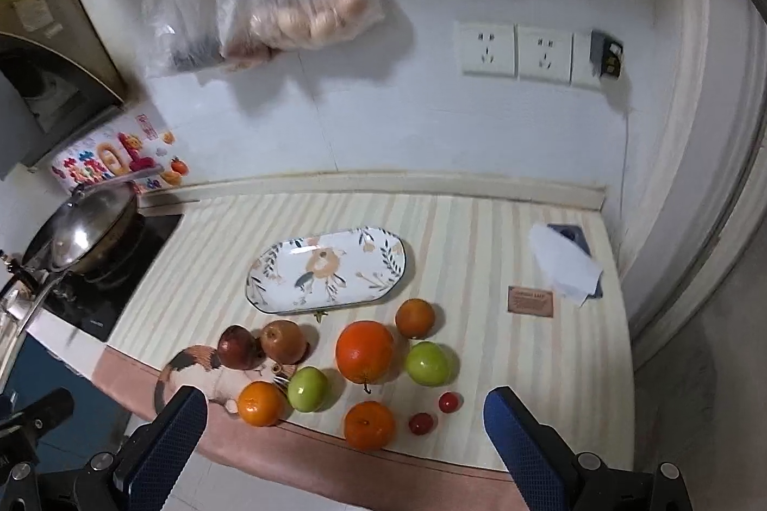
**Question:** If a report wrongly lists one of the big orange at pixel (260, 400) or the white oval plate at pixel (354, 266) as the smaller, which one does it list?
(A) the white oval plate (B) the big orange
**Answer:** (A) the white oval plate

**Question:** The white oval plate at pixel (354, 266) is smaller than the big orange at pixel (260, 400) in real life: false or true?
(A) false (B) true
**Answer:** (A) false

